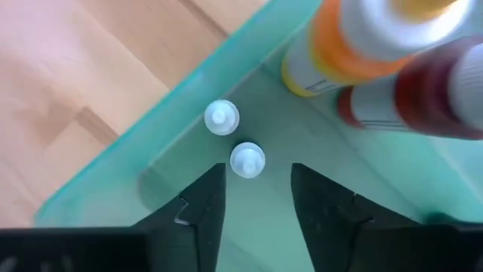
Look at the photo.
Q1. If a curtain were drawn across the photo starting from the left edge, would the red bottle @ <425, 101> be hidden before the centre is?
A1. no

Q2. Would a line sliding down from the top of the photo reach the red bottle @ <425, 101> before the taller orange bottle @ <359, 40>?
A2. no

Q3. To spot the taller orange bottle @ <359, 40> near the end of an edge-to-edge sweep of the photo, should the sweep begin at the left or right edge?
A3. left

